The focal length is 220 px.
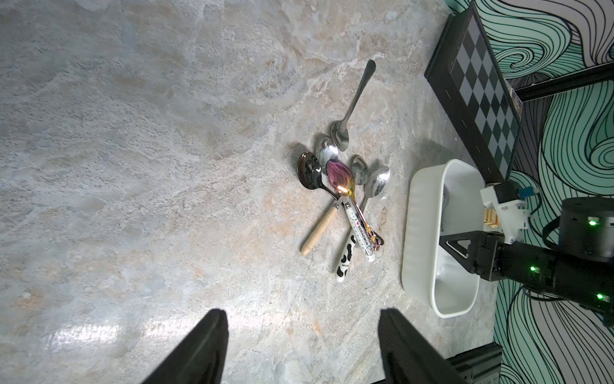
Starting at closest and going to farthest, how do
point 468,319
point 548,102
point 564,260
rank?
point 564,260, point 468,319, point 548,102

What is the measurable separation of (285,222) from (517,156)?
846 millimetres

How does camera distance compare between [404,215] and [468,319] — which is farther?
[468,319]

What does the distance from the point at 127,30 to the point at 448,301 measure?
57.1 cm

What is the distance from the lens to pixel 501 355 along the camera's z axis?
0.648 m

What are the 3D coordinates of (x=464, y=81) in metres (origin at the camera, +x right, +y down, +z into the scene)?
(0.303, -0.199, 0.435)

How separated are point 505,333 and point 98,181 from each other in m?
0.986

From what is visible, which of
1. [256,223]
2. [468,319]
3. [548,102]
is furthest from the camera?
[548,102]

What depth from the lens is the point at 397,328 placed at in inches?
3.15

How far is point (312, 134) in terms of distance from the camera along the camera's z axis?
0.297 metres

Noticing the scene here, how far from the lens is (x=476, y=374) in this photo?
554 millimetres

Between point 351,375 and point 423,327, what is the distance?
186mm

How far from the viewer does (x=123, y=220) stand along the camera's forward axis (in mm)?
191

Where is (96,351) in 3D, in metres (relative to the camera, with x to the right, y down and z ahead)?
(-0.177, 0.125, 0.182)

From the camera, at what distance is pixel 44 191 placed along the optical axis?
0.545ft

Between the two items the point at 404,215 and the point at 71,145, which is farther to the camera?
the point at 404,215

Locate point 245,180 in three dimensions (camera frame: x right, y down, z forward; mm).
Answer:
(-70, -12, 248)

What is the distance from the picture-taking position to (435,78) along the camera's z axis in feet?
1.399

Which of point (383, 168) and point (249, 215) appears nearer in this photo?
point (249, 215)

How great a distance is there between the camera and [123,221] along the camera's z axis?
19.1cm

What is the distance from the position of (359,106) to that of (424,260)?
0.834ft

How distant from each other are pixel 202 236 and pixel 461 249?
435 millimetres

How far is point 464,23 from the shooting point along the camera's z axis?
43.2 centimetres
